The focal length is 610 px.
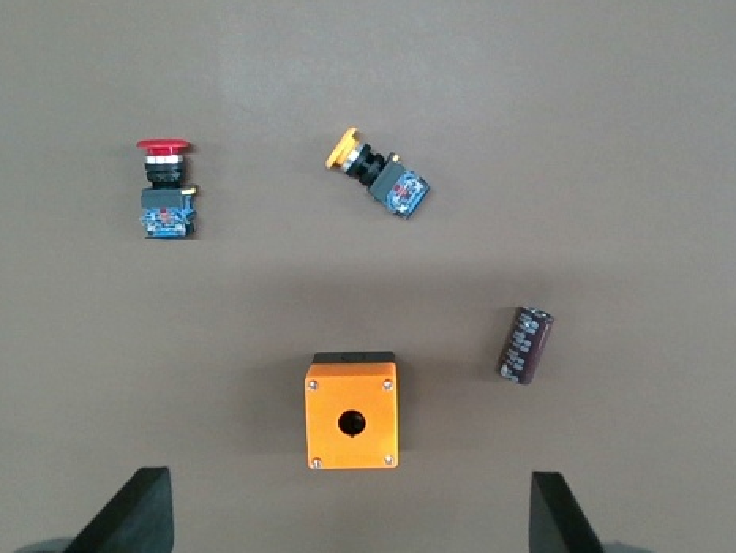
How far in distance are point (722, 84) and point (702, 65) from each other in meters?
0.024

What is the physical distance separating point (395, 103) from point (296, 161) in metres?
0.095

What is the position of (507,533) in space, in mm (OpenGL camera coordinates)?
(132, -242, -573)

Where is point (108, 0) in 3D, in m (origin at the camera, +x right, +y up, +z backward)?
(-0.207, 0.220, -0.490)

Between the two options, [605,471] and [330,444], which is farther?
[605,471]

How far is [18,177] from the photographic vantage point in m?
0.520

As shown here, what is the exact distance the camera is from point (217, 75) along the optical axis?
1.636 ft

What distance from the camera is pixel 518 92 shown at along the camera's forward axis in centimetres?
49.4

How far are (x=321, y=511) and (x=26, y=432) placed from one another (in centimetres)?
27.6

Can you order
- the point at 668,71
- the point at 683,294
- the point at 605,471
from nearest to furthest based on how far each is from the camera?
the point at 668,71, the point at 683,294, the point at 605,471

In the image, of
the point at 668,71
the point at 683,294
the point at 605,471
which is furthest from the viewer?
the point at 605,471

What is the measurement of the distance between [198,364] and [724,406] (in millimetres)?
477

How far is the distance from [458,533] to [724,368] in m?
0.286

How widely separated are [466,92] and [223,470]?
1.303 ft

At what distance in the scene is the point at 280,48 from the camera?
493 millimetres

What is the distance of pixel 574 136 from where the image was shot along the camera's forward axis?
500mm

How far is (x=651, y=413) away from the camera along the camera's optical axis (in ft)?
1.789

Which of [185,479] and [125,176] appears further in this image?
[185,479]

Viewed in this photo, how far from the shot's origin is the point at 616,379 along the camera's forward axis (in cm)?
54.0

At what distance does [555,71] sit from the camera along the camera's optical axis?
1.607 feet

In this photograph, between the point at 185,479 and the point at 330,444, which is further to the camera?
the point at 185,479

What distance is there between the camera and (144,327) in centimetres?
54.2

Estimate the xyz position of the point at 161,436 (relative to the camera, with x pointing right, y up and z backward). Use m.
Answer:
(-0.185, -0.145, -0.562)
